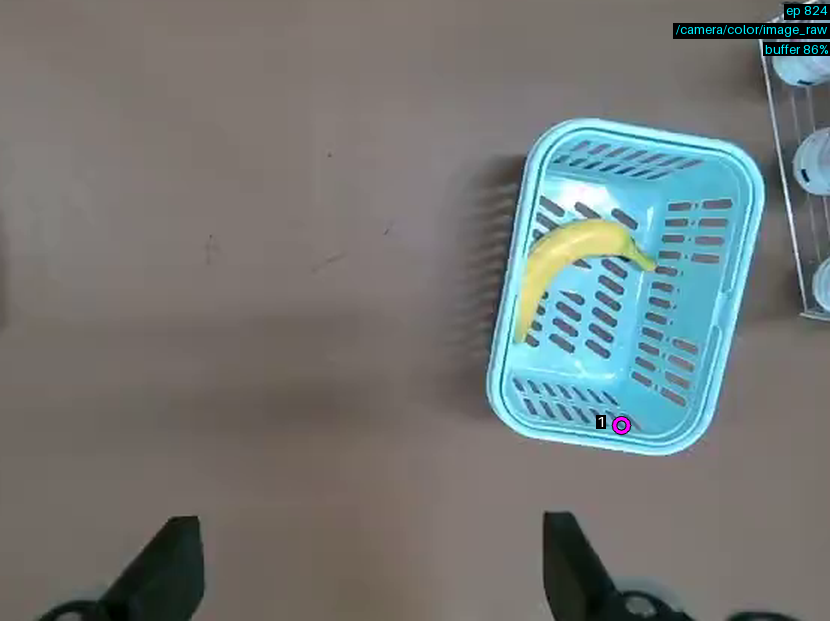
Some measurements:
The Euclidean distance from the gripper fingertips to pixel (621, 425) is 44.5 centimeters.
